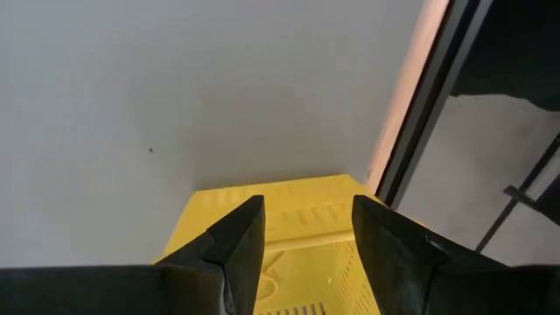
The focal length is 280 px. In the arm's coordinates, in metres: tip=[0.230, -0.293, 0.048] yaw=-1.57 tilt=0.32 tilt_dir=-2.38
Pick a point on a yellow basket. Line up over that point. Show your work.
Yellow basket: pixel (297, 218)
Going straight down, the gripper lands at: (280, 145)
Gap right in the image ≈ -0.001 m
Gap up in the image ≈ -0.016 m
Image right, in the arm's axes = (cos(yaw), sin(yaw)) = (cos(-1.57), sin(-1.57)) = (0.001, -1.000)
Image up, in the arm's axes = (-sin(yaw), cos(yaw)) = (1.000, 0.001)
Move = gap right × image right + gap up × image up = -0.001 × (0.001, -1.000) + (-0.016) × (1.000, 0.001) = (-0.016, 0.001) m
Goal = tip + move = (0.230, -0.293) + (-0.016, 0.001) = (0.214, -0.292) m
Distance to move = √((-0.016)² + 0.001²) = 0.016 m
Lined up before the move (within 0.02 m)? 0.016 < 0.02, so yes
